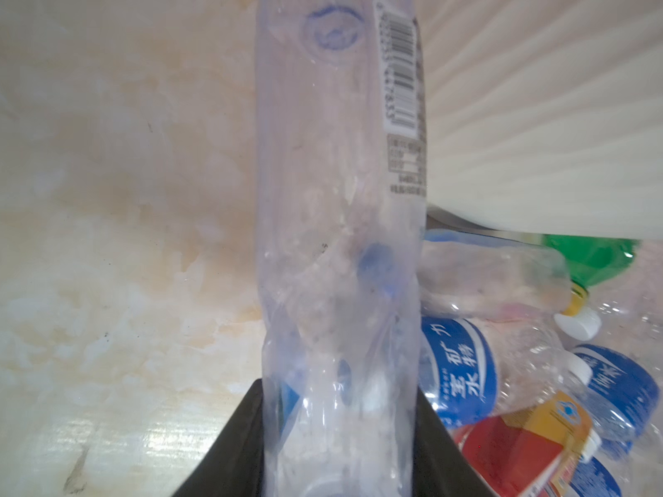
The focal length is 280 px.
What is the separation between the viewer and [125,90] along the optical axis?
146 mm

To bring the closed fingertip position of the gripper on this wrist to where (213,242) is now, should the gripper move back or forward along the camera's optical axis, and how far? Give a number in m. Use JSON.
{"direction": "forward", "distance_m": 0.070}

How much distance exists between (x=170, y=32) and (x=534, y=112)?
0.188m

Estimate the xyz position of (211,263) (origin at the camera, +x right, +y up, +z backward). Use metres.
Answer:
(-0.071, -0.008, -0.166)

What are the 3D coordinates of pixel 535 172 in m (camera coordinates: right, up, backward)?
(0.088, 0.031, -0.119)

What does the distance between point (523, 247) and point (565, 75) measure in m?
0.137

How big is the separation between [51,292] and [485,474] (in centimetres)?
29.2

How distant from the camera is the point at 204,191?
16.3cm

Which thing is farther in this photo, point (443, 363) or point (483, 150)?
point (443, 363)

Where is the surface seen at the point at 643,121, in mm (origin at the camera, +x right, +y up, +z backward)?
(93, 35, -81)

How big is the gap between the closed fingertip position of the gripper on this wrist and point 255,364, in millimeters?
97

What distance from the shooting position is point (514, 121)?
109 millimetres

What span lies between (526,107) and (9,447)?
10.58 inches

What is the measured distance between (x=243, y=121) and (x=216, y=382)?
5.90 inches

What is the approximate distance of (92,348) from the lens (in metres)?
0.146

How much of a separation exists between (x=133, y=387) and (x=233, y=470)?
0.130 meters

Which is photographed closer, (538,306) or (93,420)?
(93,420)

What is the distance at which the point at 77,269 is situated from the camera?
142 millimetres

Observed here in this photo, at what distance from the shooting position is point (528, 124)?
106mm

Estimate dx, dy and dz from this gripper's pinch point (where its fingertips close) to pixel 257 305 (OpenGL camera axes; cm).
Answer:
(-4.6, 1.4, -8.1)

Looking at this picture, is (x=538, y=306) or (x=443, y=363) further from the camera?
(x=538, y=306)

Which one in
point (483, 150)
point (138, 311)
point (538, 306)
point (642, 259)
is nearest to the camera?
point (483, 150)

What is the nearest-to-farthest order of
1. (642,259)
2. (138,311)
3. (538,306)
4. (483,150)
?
(483,150) < (138,311) < (538,306) < (642,259)

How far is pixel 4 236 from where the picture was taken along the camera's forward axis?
13.1cm

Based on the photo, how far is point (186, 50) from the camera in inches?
6.14

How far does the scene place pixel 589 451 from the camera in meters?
0.241

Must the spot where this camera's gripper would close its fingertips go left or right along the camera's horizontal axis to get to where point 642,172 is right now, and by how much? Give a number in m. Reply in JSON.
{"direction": "right", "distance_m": 0.106}
